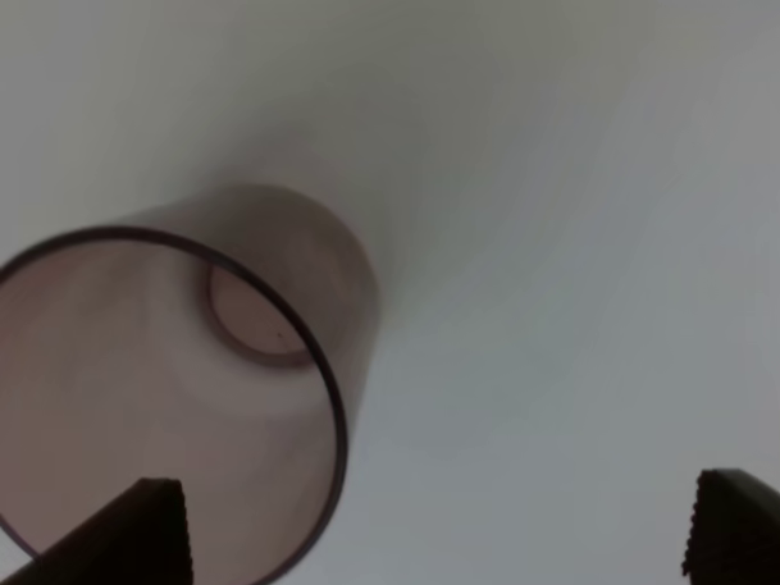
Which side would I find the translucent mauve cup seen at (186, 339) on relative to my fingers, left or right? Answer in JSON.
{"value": "left"}
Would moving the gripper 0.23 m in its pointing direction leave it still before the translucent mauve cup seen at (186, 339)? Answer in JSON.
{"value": false}
